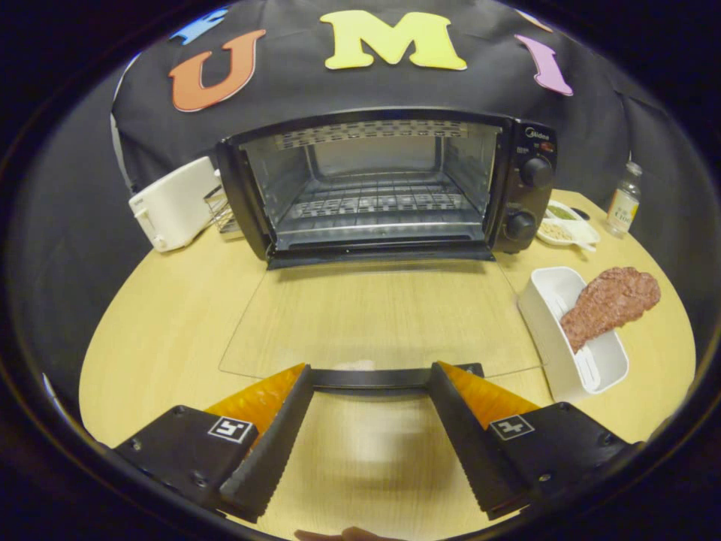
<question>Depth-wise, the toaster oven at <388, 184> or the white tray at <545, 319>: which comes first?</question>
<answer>the white tray</answer>
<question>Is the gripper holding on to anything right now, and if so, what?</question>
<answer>No, nothing</answer>
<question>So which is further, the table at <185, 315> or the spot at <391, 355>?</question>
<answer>the table at <185, 315></answer>
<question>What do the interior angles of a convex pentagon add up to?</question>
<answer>The interior angles of a convex pentagon add up to 540 degrees.</answer>
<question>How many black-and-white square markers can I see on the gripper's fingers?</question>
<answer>Two</answer>
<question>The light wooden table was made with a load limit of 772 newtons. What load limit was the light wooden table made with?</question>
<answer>772 newtons</answer>
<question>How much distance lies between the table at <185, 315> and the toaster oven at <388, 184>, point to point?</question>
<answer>39.9 cm</answer>
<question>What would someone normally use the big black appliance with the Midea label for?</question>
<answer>Baking or heating food</answer>
